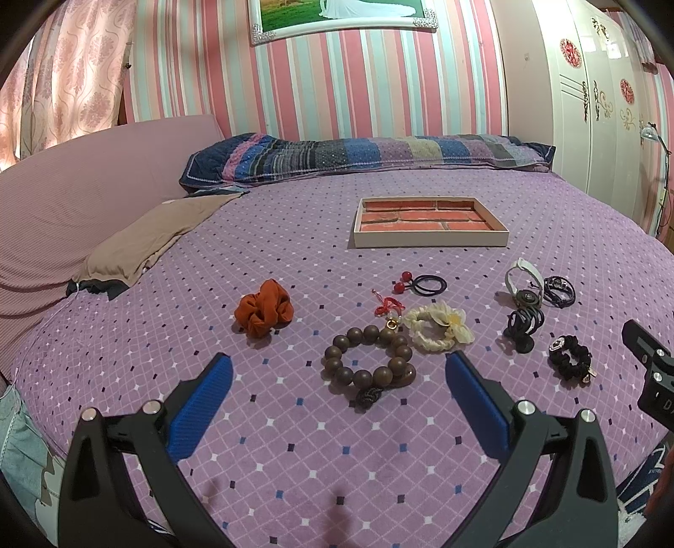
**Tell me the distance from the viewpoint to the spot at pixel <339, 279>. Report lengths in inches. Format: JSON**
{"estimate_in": 17.1}

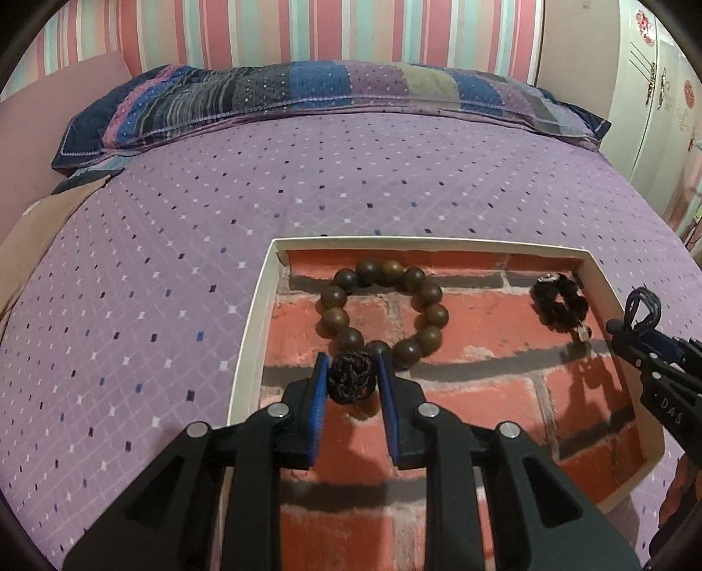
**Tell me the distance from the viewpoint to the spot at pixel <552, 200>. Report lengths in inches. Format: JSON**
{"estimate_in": 13.7}

